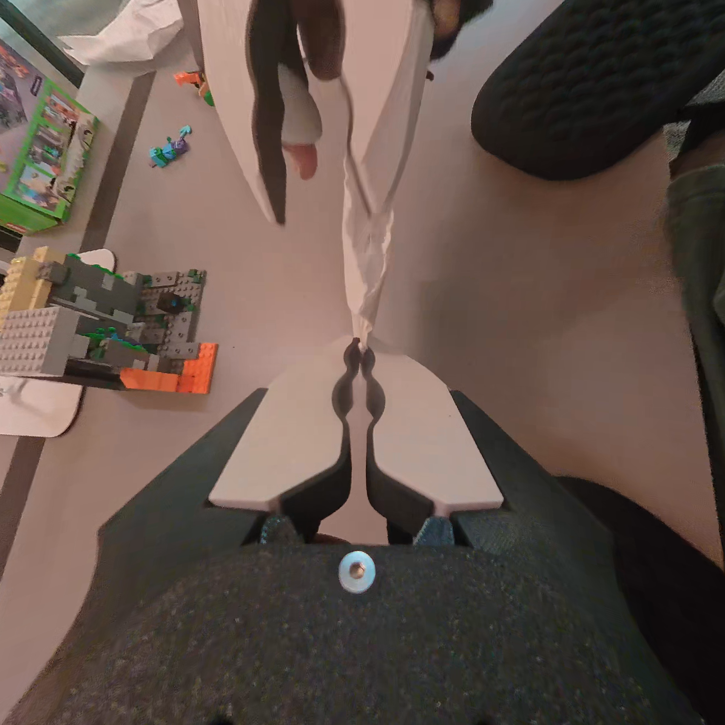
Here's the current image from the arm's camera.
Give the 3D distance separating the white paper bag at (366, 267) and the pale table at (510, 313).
~14.6 centimetres.
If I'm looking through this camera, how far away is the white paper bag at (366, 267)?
~11.1 centimetres.
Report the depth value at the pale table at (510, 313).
~21.5 centimetres.
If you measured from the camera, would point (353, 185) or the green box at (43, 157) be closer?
Point (353, 185).
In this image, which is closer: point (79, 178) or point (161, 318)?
Point (161, 318).
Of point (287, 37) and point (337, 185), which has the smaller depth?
Point (287, 37).
